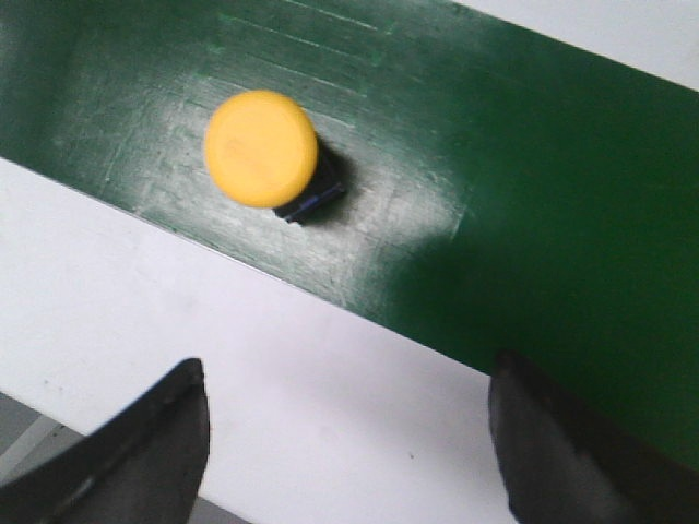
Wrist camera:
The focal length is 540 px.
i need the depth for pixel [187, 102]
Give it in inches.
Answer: 10.0 inches
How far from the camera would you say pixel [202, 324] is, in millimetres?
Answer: 328 millimetres
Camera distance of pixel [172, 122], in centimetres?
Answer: 25.6 centimetres
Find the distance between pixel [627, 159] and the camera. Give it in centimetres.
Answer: 23.3 centimetres
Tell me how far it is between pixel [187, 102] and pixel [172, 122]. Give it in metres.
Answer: 0.012 metres
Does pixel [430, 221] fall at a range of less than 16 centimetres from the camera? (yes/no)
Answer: no
